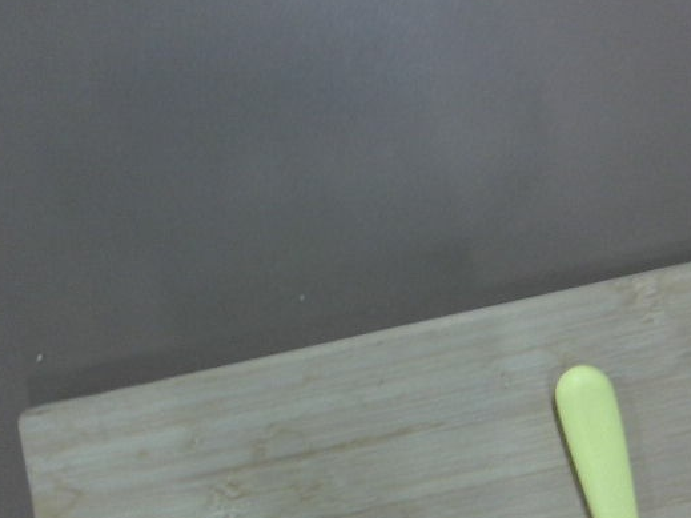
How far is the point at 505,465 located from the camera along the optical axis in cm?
24.2

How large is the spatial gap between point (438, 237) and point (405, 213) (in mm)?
17

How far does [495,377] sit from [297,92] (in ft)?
0.479

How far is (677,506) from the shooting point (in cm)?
23.0

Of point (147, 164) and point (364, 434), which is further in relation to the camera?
point (147, 164)

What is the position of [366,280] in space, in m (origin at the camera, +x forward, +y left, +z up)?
(0.262, -0.009, -0.009)

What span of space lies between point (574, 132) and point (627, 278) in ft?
0.218

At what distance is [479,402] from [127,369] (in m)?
0.147

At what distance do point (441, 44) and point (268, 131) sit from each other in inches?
3.29

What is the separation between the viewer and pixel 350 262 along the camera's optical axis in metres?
0.263

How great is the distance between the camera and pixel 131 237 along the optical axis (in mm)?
266

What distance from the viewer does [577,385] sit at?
0.771ft

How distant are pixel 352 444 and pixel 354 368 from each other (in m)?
0.030

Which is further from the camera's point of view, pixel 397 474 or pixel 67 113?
pixel 67 113

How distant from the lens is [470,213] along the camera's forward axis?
0.259m

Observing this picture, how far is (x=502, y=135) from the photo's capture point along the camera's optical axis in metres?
0.260

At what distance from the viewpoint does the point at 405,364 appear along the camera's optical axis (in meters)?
0.248

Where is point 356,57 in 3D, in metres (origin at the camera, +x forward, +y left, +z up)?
(0.267, -0.005, 0.087)

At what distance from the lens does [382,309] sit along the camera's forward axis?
26.0cm

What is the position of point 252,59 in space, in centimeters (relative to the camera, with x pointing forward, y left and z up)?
(26.9, 4.0, 8.7)

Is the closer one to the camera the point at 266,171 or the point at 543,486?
the point at 543,486
